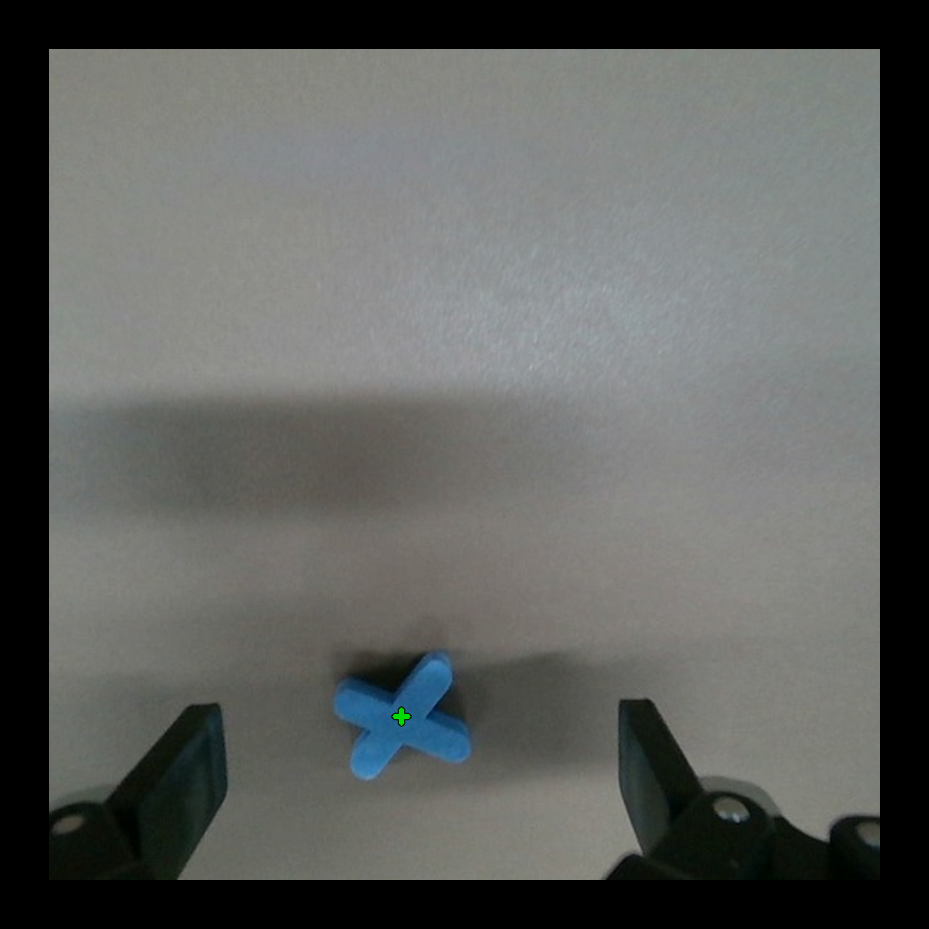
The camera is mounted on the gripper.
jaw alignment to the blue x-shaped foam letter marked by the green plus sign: left 0.6 cm and down 0.6 cm
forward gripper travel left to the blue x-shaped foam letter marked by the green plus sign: 0.9 cm
